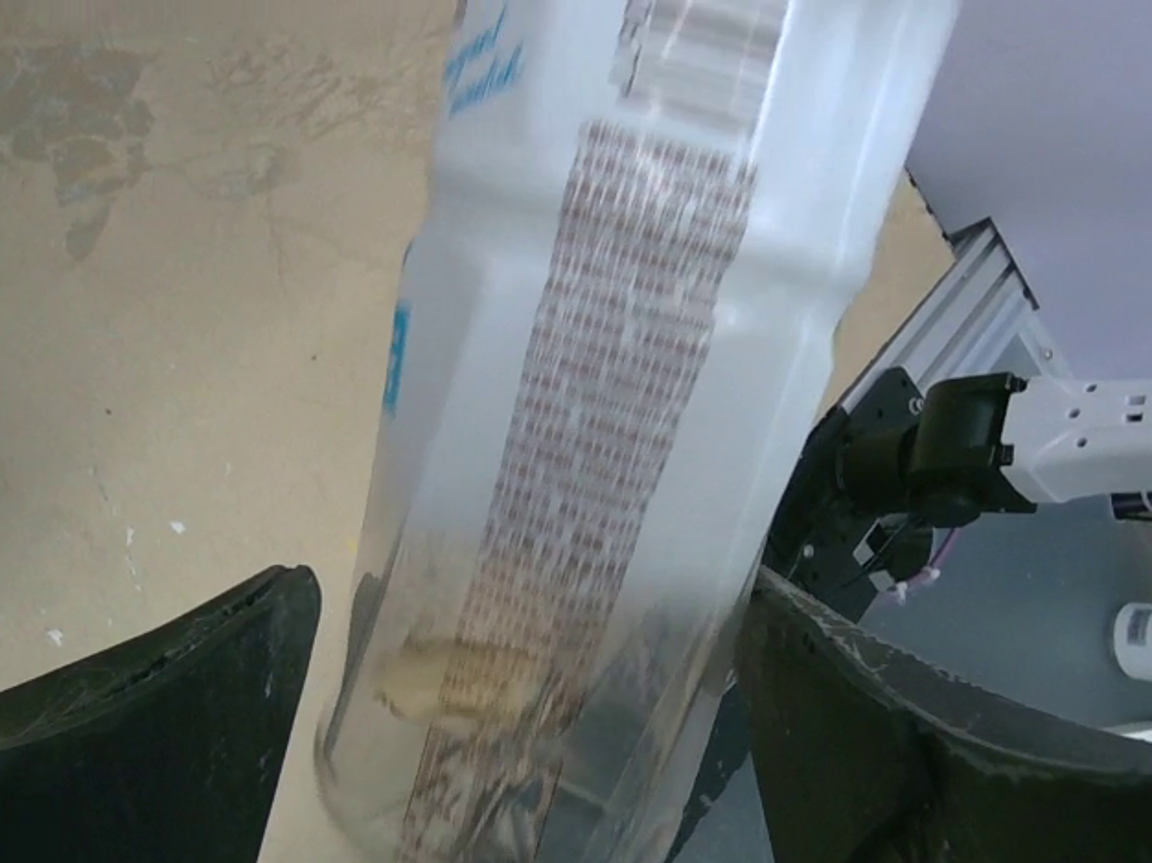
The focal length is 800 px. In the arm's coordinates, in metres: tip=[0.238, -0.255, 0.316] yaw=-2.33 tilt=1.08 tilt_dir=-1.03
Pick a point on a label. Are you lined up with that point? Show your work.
Label: at (481, 74)
Spot straight below the gripper: (520, 578)
Gap right in the image ~ -0.030 m
Gap up in the image ~ 0.062 m
Image right, in the arm's axes = (cos(yaw), sin(yaw)) = (cos(-2.33), sin(-2.33)) = (-0.688, -0.725)
Image up, in the arm's axes = (-sin(yaw), cos(yaw)) = (0.725, -0.688)
Move = gap right * image right + gap up * image up = -0.030 * (-0.688, -0.725) + 0.062 * (0.725, -0.688) = (0.066, -0.021) m
Target = tip + move = (0.238, -0.255) + (0.066, -0.021) = (0.304, -0.276) m
Distance to move = sqrt(0.066**2 + (-0.021)**2) = 0.069 m
Lined up (within 0.02 m)? 0.069 >= 0.02, so no
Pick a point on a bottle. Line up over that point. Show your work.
Bottle: at (676, 133)
Spot straight below the gripper: (520, 578)
Gap right in the image ~ -0.009 m (measured parallel to the ground, though from here the point appears right of the landing spot)
Gap up in the image ~ 0.053 m
Image right, in the arm's axes = (cos(yaw), sin(yaw)) = (cos(-2.33), sin(-2.33)) = (-0.688, -0.725)
Image up, in the arm's axes = (-sin(yaw), cos(yaw)) = (0.725, -0.688)
Move = gap right * image right + gap up * image up = -0.009 * (-0.688, -0.725) + 0.053 * (0.725, -0.688) = (0.045, -0.030) m
Target = tip + move = (0.238, -0.255) + (0.045, -0.030) = (0.283, -0.285) m
Distance to move = sqrt(0.045**2 + (-0.030)**2) = 0.054 m
Lined up before the move (within 0.02 m)? 0.054 >= 0.02, so no
